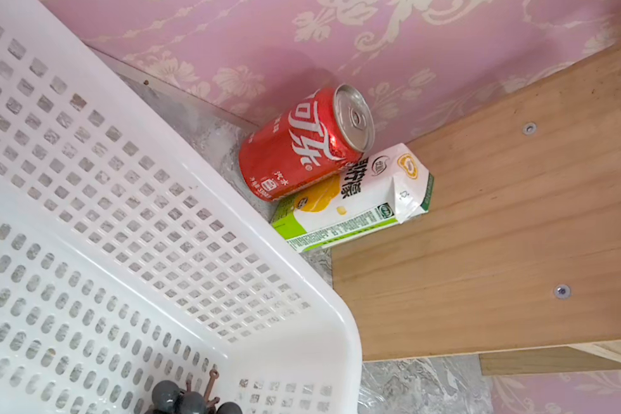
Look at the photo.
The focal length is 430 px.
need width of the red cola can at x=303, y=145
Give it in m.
0.061 metres.
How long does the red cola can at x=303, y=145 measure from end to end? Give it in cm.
12.2 centimetres.
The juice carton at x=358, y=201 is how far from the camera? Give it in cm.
35.5 centimetres.
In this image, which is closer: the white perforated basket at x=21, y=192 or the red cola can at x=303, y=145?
The white perforated basket.
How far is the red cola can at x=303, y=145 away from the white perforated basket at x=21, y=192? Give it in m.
0.207 metres.
